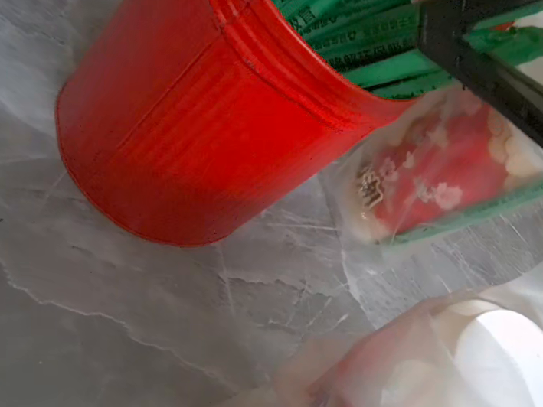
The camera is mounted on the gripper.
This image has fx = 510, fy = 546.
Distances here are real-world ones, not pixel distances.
> Distance from the point at (29, 50) to the point at (128, 306)?
They're about 125 millimetres apart.
> Could you check which is nearer to the camera, the point at (128, 306) or the point at (407, 70)?
The point at (407, 70) is closest.
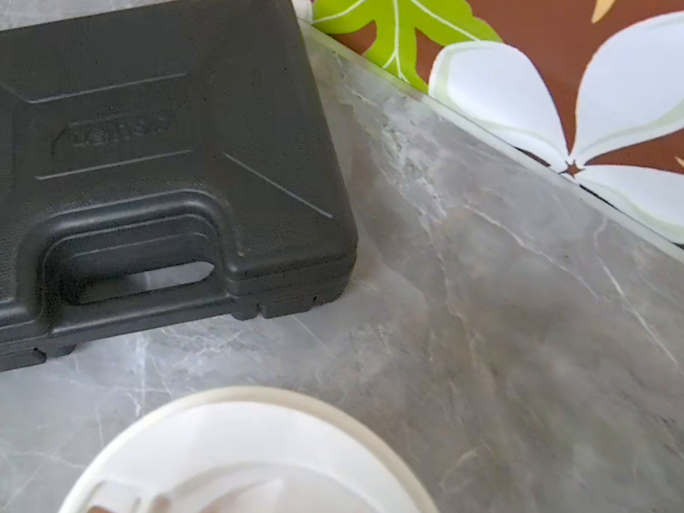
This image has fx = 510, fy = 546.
> Distance from the point at (360, 7) to the point at (520, 99)?
They're about 131 millimetres apart.
> Could you check which is nearer to the camera, the point at (360, 7) or the point at (20, 227)?
The point at (20, 227) is closest.
